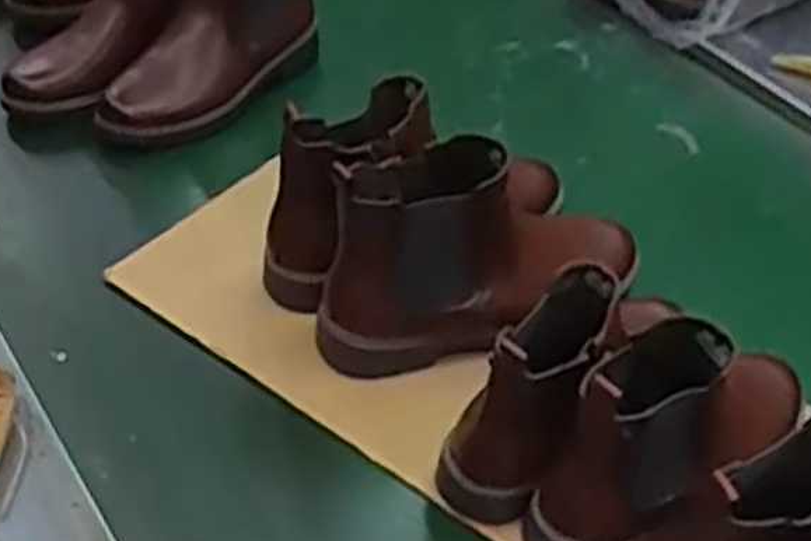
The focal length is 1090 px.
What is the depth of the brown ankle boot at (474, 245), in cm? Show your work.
Edges: (315, 331), (632, 237)
Real size ≈ 24.8 cm
Size in the image = √((632 - 315)² + (331 - 237)²) = 331 px
Depth = focal length × real size / size in the image = 1090 × 24.8 / 331 = 81.7 cm
